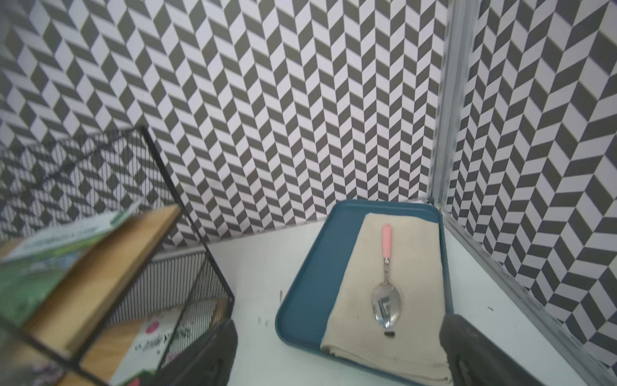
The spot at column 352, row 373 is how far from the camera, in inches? ~9.5in
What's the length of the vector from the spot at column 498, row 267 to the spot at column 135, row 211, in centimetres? ~51.1cm
